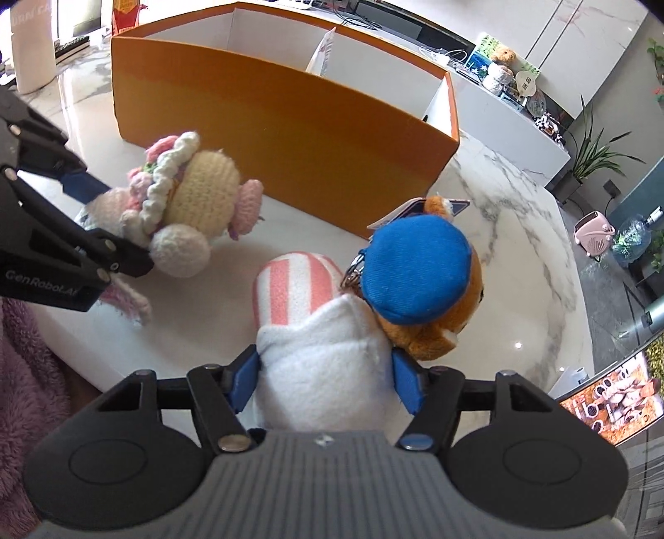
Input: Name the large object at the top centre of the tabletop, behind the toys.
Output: It is an open orange box with a white interior.
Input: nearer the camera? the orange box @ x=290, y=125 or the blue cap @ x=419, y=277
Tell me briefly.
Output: Closer: the blue cap
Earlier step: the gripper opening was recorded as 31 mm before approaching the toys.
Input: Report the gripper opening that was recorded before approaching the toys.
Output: The recorded gripper opening was 31 mm.
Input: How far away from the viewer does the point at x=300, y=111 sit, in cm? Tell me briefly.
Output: About 18.8cm.
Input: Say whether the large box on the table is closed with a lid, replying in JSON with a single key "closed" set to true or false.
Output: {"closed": false}
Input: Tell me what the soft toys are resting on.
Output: A white marble-patterned table.
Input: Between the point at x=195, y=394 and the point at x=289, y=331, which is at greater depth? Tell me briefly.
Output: That would be the point at x=289, y=331.
